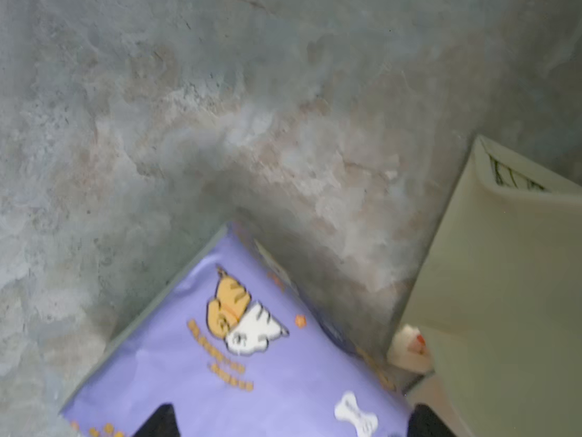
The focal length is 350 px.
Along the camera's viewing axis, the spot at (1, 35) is eighteen centimetres out.
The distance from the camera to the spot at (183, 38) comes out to nineteen centimetres.
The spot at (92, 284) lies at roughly twenty centimetres from the camera.
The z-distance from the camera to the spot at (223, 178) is twenty centimetres.
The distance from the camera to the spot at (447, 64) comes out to twenty-one centimetres.
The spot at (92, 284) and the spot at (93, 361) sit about four centimetres from each other.
